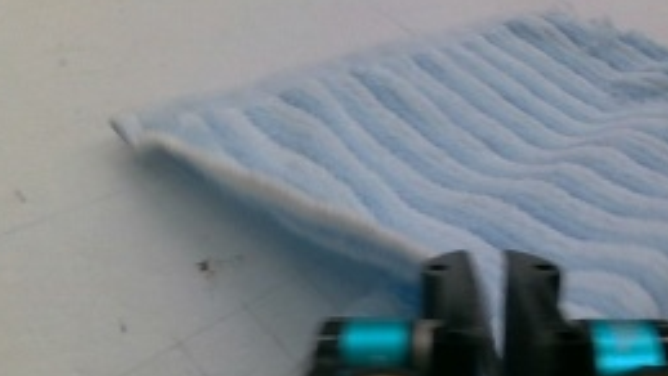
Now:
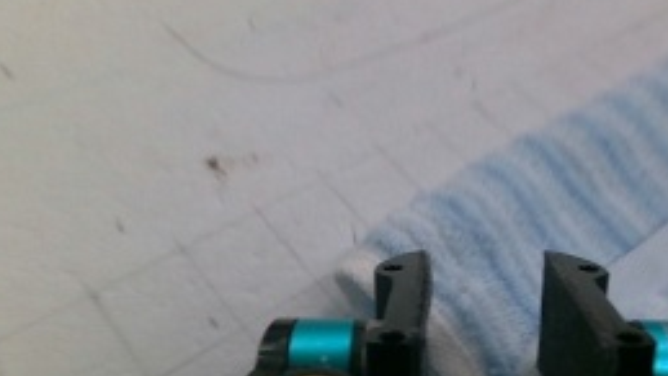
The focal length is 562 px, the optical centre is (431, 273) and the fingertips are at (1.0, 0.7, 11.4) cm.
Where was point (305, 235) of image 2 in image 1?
[287, 325]
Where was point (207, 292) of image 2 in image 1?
out of view
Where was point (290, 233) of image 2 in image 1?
[274, 324]
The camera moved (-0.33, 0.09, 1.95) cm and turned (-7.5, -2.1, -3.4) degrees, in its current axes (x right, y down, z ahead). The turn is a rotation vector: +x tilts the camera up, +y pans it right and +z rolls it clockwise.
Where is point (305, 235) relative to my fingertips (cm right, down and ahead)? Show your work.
In image 1: (287, 325)
Lens distortion: small
Corrected for the turn = (287, 325) rotated by (7.5, 2.1, 3.4) degrees = (308, 243)
Shift in y = 243 - 235 = 8 px, too small to triangulate
Estimated depth: about 13.5 cm
Right of the camera = (x - centre x) * depth / focal length = (305 - 431) * 13.5 / 562 = -3.0 cm
Down from the camera = (y - centre y) * depth / focal length = (235 - 273) * 13.5 / 562 = -0.9 cm
Offset = (right, down, depth) - fingertips = (-3.0, -0.9, 13.5) - (1.0, 0.7, 11.4) = (-4.0, -1.6, 2.1) cm
If I closed now, would that point be between the fingertips? no
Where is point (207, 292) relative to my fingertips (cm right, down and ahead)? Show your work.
In image 1: out of view, so can't triangulate
Estimated depth: about 12.1 cm
Right of the camera = (x - centre x) * depth / focal length = (207 - 431) * 12.1 / 562 = -4.8 cm
Down from the camera = (y - centre y) * depth / focal length = (292 - 273) * 12.1 / 562 = 0.4 cm
Offset = (right, down, depth) - fingertips = (-4.8, 0.4, 12.1) - (1.0, 0.7, 11.4) = (-5.8, -0.3, 0.7) cm
If I closed now, would that point be between the fingertips? no
